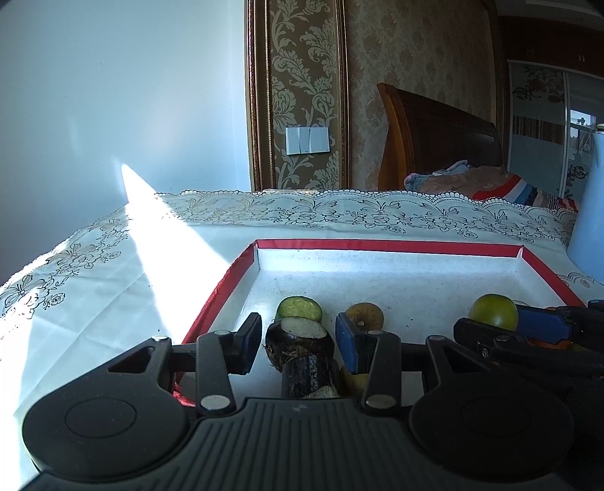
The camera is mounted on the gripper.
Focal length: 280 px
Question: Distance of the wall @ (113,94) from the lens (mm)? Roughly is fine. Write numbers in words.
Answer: Five hundred fifty-four millimetres

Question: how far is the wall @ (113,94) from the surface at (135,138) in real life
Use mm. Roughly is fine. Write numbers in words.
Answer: One hundred fifty millimetres

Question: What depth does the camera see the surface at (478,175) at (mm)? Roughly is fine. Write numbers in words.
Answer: One thousand two hundred four millimetres

